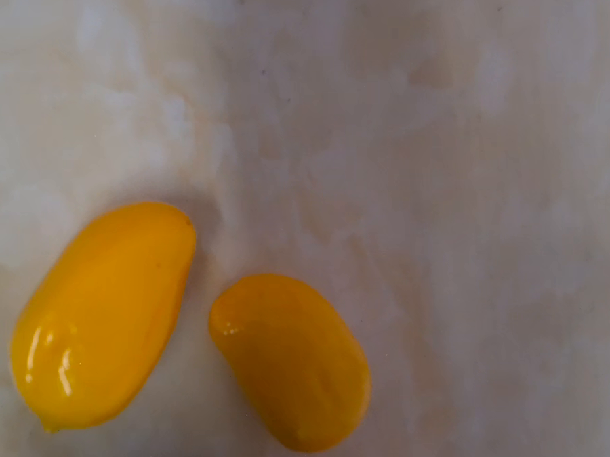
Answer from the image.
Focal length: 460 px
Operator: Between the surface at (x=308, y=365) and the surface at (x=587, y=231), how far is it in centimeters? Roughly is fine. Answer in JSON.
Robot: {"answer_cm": 11}
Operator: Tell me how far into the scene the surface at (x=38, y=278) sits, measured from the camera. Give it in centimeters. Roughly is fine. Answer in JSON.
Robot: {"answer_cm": 8}
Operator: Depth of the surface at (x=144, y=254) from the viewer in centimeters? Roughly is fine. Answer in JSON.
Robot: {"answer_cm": 7}
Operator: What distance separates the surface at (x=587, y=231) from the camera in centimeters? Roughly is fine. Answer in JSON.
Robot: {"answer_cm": 16}
